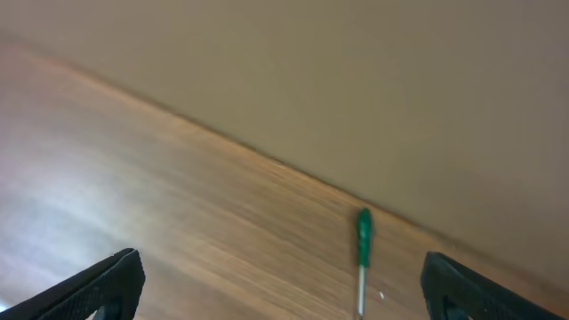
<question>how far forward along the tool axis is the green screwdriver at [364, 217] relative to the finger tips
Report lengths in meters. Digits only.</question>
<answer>0.235</answer>
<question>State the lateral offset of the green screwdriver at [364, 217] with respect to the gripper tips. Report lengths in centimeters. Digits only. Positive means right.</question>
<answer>10.5</answer>
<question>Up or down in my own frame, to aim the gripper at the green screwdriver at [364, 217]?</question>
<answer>down</answer>
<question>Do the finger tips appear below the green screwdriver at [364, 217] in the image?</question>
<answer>yes</answer>
